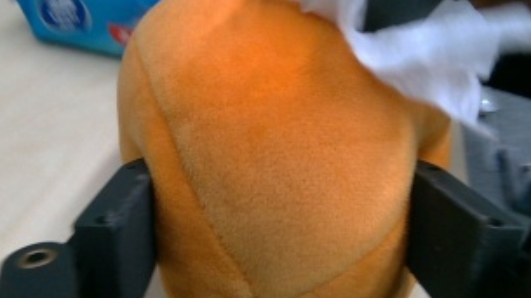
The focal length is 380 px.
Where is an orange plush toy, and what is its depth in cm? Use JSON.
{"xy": [281, 142], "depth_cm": 7.7}
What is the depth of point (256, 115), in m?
0.08
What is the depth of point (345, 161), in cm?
7.7
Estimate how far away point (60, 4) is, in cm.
24.3
